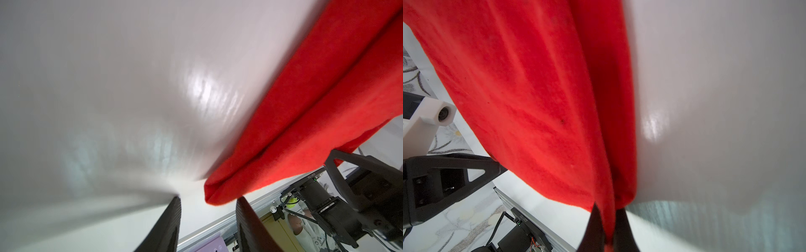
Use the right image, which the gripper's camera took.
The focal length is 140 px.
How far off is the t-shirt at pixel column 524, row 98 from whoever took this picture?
7.6 centimetres.
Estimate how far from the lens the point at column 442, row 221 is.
50.7 centimetres.
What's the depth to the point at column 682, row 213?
7.0 centimetres.
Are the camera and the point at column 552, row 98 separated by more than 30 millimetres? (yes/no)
Yes.
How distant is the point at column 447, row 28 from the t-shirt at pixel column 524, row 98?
8.8 centimetres.
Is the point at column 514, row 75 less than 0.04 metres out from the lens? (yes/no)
No.
